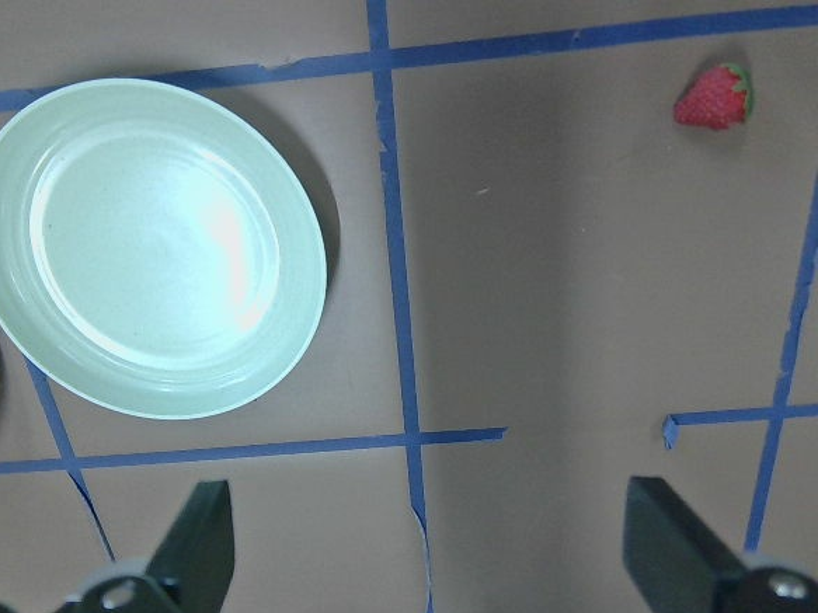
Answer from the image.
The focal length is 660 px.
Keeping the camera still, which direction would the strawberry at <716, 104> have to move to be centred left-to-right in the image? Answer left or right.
left
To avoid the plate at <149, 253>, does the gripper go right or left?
right
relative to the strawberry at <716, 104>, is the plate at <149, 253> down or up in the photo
down
